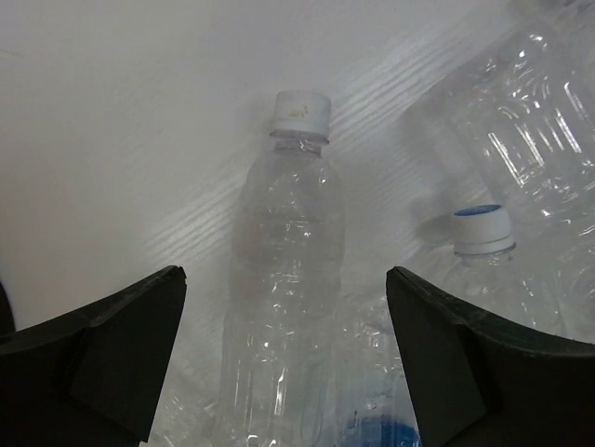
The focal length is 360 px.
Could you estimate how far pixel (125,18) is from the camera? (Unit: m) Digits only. 0.222
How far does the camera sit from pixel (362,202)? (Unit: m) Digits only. 0.238
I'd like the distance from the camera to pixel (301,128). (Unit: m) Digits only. 0.229
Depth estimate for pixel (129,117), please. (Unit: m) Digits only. 0.229
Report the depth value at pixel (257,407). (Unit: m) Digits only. 0.254
